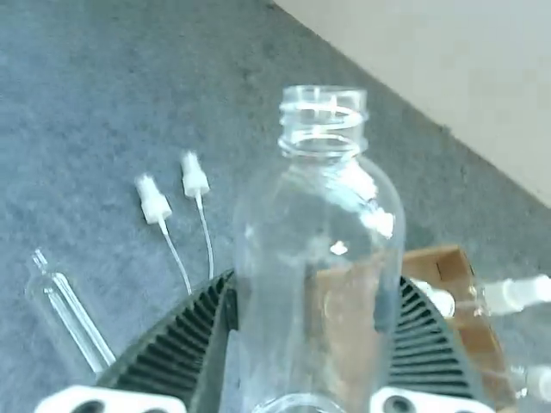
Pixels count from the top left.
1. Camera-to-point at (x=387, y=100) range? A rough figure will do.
approximately 47 centimeters
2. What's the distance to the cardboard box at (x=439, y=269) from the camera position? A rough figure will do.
approximately 40 centimeters
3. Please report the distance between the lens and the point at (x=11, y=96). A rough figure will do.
approximately 37 centimeters
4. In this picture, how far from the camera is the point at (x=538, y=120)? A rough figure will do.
approximately 40 centimeters
